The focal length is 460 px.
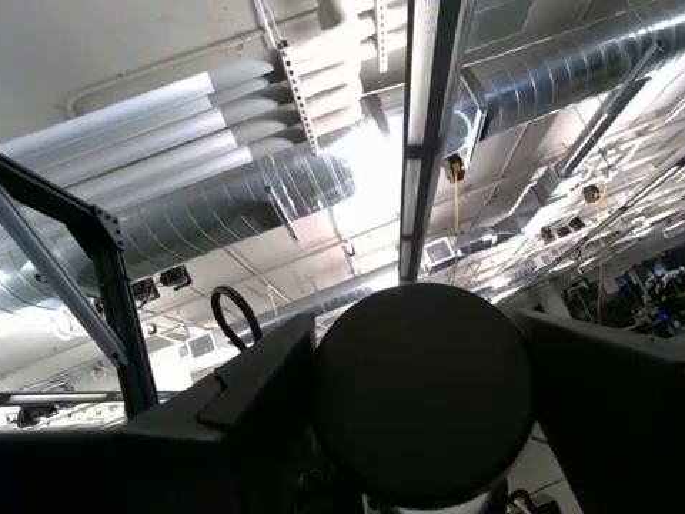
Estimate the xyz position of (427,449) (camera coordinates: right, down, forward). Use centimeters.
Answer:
(1.6, 3.6, 8.6)

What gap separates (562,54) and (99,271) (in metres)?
2.867

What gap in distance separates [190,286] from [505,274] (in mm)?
3984

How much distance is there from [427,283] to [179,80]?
92.75 inches

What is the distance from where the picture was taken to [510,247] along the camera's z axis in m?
5.981

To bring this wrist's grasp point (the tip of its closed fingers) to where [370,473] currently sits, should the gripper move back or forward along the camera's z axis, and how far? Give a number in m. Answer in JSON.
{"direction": "back", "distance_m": 0.023}

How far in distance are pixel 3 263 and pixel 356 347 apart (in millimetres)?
3298

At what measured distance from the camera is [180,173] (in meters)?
2.546

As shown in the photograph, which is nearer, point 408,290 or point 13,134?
point 408,290

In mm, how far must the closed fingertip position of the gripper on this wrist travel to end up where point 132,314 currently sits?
689

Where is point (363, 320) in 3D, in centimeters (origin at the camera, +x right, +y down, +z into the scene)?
(0.5, 1.4, 10.0)

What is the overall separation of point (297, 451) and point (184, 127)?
7.930 ft

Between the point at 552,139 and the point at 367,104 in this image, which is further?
the point at 552,139

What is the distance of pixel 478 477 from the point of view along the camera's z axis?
0.269 ft

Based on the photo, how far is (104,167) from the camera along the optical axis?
2320mm

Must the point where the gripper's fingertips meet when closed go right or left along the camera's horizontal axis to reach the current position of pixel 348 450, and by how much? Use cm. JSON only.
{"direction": "left", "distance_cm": 1.7}

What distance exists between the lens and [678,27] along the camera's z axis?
260.6 cm

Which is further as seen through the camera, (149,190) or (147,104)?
(149,190)

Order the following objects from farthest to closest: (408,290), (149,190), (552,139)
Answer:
(552,139) > (149,190) > (408,290)

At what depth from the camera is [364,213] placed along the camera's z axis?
448.5 cm

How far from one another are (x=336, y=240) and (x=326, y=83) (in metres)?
2.650

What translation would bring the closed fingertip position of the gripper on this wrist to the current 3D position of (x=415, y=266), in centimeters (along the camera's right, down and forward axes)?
(59.6, 5.8, 369.8)

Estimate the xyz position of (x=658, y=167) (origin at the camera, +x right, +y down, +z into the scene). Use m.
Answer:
(3.571, -1.007, 4.935)

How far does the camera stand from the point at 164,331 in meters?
5.117

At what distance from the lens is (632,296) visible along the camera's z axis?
5651 mm

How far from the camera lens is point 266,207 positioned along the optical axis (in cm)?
281.9

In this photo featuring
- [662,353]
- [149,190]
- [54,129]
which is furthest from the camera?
[149,190]
